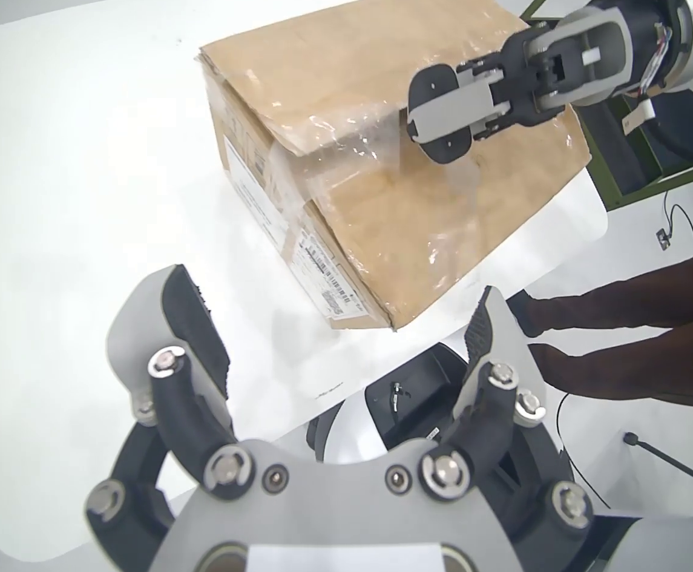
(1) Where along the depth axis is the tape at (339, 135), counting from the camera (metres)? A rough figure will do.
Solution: Roughly 0.19 metres.
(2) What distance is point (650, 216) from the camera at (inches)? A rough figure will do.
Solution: Roughly 69 inches.
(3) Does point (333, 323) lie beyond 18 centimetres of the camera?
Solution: Yes.
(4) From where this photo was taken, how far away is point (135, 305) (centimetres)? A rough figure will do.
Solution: Roughly 8 centimetres.
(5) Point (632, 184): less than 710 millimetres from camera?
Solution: No.
